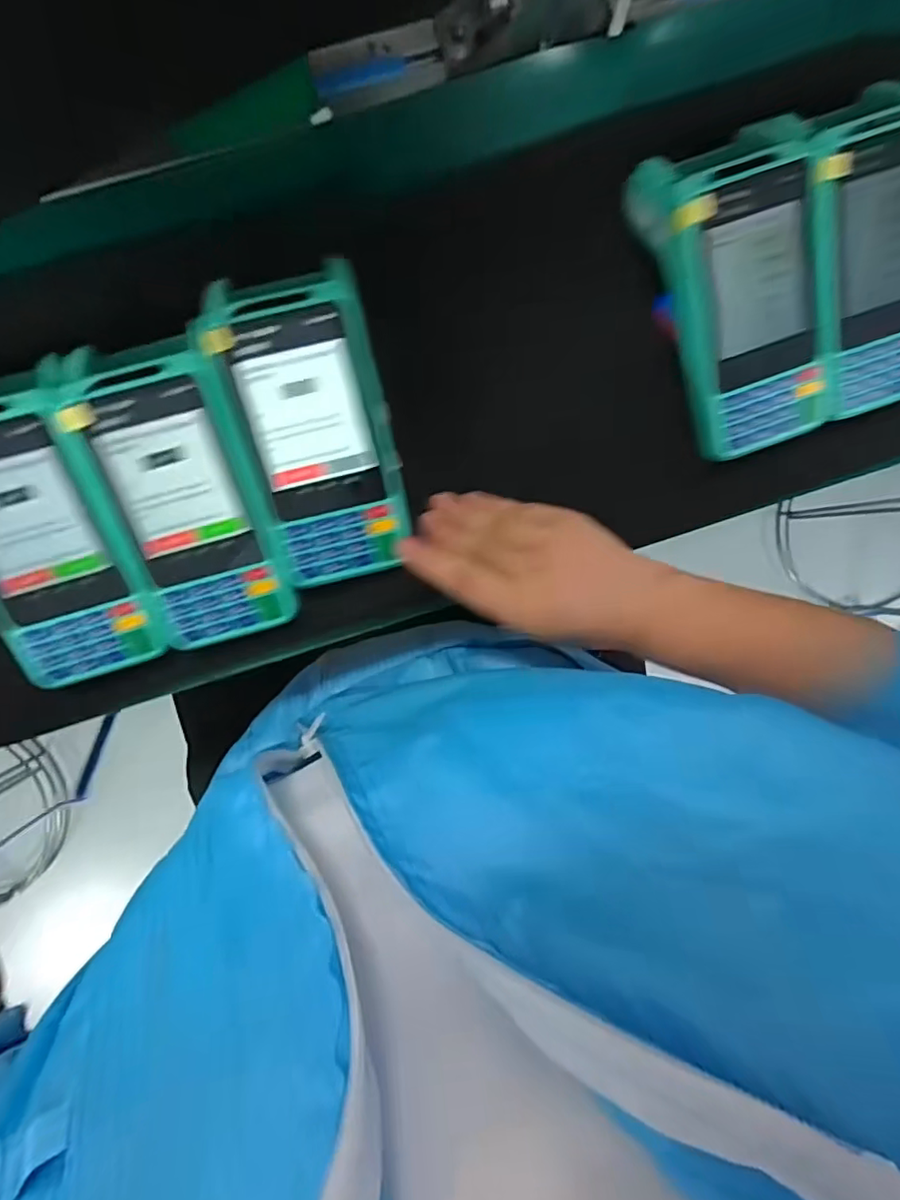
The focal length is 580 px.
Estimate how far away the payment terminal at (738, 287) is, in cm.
33.5
